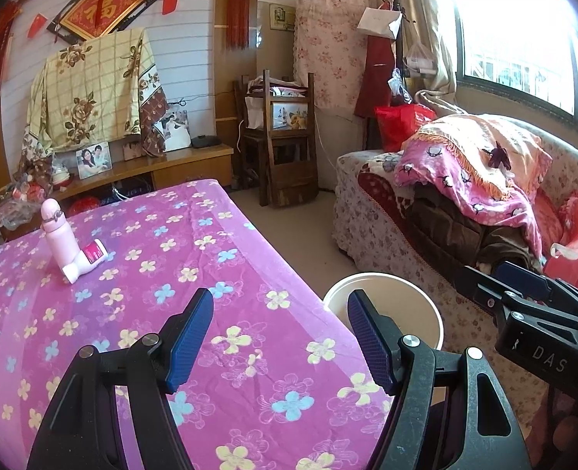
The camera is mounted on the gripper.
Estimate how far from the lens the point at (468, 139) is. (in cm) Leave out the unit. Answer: 64.0
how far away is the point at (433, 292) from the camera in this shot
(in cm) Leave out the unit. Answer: 67.0
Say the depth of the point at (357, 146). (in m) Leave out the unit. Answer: 1.632
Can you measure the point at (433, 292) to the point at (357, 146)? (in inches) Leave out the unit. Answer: 50.4
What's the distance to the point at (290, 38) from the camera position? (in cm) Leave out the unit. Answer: 153.2
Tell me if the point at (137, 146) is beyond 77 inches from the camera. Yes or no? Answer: No
